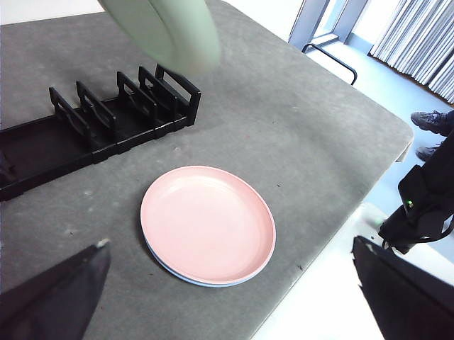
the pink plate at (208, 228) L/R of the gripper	Left.
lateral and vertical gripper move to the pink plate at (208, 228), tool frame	Left by 37 mm, down by 183 mm.
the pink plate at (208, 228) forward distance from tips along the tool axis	322 mm.
